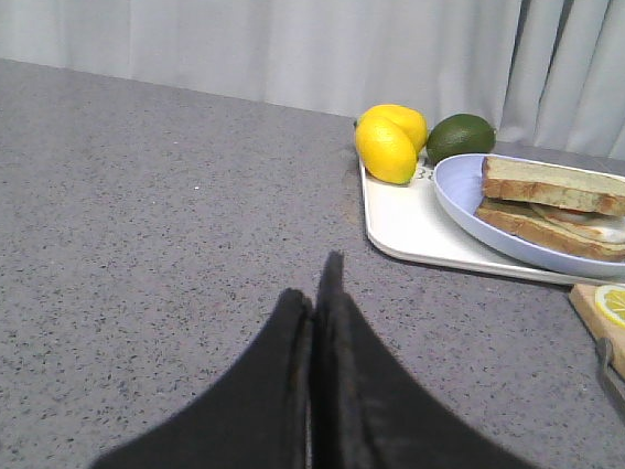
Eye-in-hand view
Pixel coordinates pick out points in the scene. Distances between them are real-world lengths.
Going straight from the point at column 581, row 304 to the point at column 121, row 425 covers 34.9 cm.
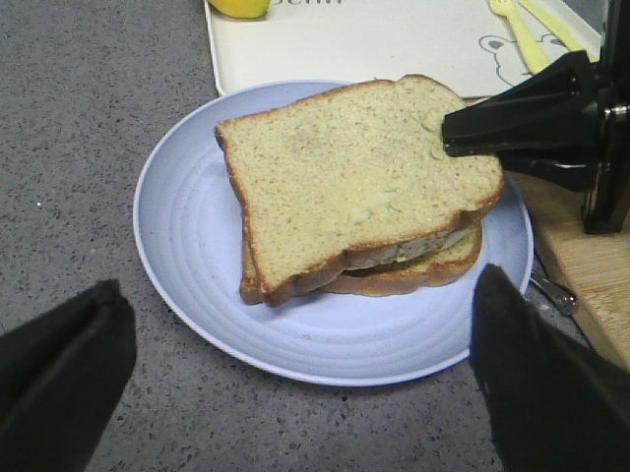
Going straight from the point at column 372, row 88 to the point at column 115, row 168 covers 17.4 cm.
